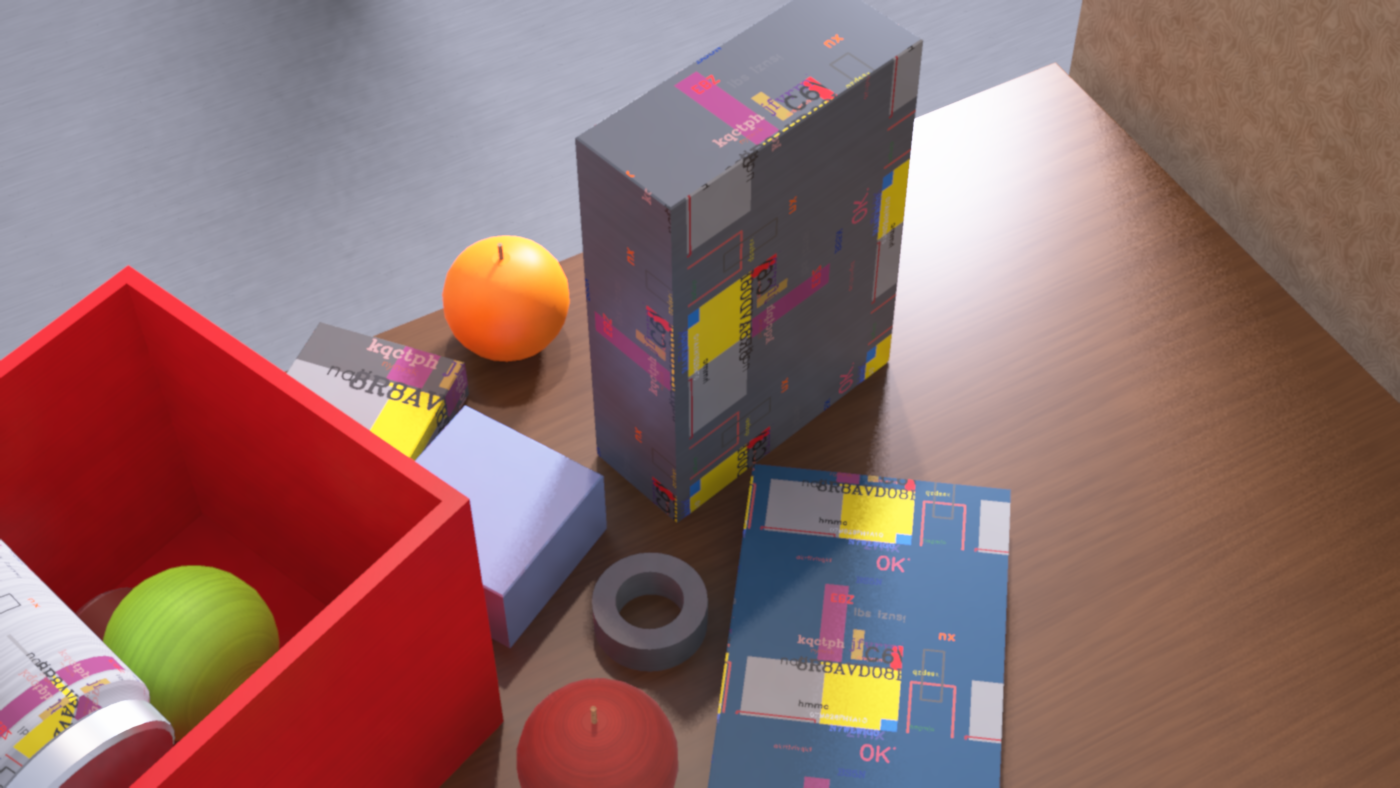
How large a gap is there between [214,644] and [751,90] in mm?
320

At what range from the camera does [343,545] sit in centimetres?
88.9

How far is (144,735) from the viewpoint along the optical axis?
718 mm

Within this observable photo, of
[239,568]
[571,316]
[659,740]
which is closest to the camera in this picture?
[659,740]

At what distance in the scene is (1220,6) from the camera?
3.538ft

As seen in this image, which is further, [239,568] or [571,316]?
[571,316]

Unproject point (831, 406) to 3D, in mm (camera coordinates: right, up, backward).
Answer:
(67, -6, -1036)

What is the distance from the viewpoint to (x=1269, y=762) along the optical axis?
0.904 m

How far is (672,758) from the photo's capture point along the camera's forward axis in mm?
857

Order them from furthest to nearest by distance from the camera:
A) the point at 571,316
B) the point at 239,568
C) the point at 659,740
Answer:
1. the point at 571,316
2. the point at 239,568
3. the point at 659,740

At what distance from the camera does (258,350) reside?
2063 millimetres

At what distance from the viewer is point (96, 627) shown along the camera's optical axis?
88.6 cm

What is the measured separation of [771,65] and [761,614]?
0.249 m

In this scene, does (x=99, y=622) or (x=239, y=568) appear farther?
(x=239, y=568)

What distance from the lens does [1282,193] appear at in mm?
1093

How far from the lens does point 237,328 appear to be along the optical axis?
2.082 metres

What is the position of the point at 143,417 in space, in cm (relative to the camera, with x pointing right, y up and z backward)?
(-25.2, -1.1, -91.5)

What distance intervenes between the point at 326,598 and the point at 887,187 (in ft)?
1.069

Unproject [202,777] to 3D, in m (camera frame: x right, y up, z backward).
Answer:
(-0.180, -0.139, -0.730)

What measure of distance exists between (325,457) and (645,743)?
0.179 metres

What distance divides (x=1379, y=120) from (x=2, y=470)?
26.38 inches

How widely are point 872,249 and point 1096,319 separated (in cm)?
16.8

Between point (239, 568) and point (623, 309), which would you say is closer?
point (623, 309)
